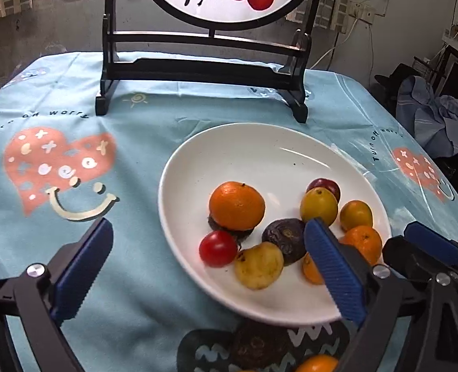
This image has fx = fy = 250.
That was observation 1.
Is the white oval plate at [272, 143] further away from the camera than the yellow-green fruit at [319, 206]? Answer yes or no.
yes
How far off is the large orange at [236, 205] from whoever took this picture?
0.188 meters
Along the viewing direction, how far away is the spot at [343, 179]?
0.312 meters
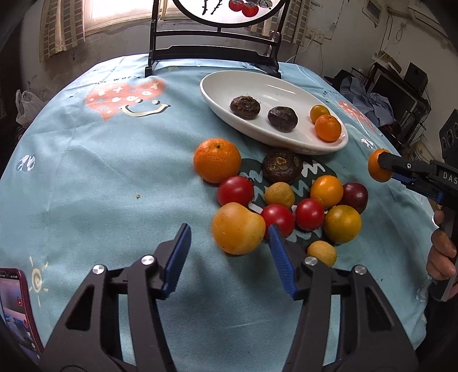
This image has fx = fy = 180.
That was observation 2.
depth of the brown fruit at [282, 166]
0.174 meters
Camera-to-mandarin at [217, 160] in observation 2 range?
0.151 meters
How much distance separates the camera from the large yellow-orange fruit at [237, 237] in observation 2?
0.110 meters
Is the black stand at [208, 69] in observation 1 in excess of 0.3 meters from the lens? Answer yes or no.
yes
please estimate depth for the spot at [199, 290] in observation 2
0.107 meters
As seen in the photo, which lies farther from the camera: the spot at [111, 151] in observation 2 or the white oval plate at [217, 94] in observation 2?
the white oval plate at [217, 94] in observation 2
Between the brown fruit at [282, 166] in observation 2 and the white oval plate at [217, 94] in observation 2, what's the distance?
0.171 meters
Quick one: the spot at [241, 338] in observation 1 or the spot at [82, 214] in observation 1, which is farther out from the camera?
the spot at [82, 214] in observation 1
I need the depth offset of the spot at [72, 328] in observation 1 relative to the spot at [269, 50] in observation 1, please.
-0.242 meters
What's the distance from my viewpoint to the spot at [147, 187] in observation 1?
0.257 meters
